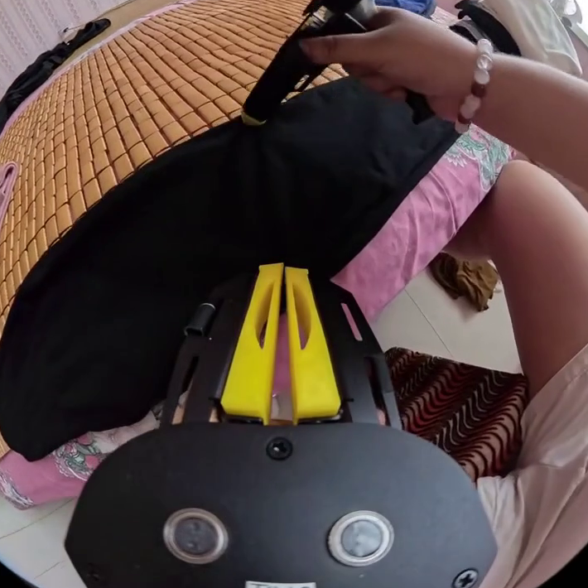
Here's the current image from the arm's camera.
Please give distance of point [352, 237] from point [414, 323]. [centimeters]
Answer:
70.9 cm
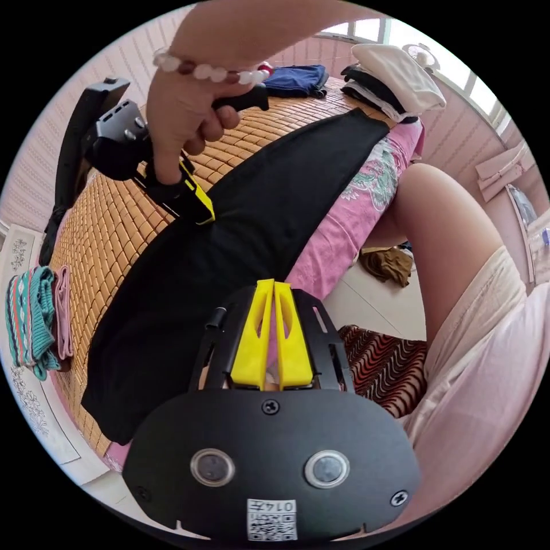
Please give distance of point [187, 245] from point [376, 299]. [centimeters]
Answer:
86.5 cm
